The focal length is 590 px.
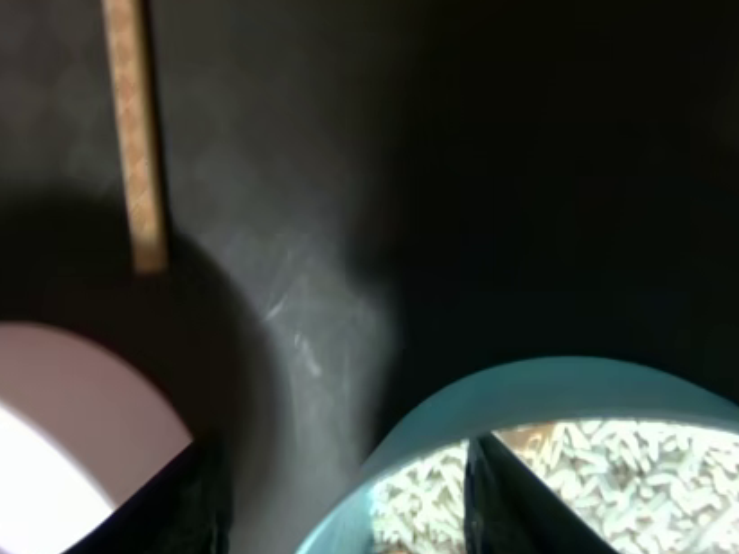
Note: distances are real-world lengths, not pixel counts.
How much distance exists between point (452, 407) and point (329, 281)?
0.039m

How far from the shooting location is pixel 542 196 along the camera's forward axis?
12.3 cm

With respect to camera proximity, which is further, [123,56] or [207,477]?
[123,56]

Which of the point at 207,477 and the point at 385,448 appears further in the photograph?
the point at 385,448

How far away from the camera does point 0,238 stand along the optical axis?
0.473ft

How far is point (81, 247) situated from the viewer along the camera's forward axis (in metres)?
0.141

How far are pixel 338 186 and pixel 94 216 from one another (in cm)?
6.1

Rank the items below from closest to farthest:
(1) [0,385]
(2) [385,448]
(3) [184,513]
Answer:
(3) [184,513]
(1) [0,385]
(2) [385,448]

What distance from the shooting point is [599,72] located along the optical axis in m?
0.115

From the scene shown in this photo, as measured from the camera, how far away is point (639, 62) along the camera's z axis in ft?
0.372

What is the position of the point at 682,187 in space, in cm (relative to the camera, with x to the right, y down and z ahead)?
(6.2, -1.8, 11.9)

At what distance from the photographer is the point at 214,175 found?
0.132m

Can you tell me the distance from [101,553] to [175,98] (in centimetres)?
9.7

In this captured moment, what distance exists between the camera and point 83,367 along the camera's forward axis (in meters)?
0.135

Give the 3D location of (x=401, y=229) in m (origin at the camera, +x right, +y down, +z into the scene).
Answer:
(0.007, -0.011, 0.129)

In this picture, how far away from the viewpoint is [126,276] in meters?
0.142

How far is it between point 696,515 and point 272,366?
99 mm

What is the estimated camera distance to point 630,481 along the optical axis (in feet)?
0.424

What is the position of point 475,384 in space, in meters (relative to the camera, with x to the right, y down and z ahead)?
(0.023, 0.023, 0.130)

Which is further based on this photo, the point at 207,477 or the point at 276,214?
the point at 276,214

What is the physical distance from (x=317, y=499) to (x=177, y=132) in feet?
0.321

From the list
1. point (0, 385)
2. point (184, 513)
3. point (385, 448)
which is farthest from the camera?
point (385, 448)

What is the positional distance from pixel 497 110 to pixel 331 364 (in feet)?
0.224
